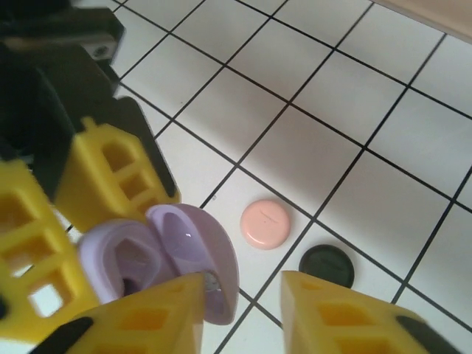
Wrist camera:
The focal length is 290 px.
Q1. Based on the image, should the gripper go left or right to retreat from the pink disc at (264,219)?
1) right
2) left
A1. 2

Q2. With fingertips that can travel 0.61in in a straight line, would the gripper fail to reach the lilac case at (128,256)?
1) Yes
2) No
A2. 1

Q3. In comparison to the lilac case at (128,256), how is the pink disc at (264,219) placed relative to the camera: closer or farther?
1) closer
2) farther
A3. 2

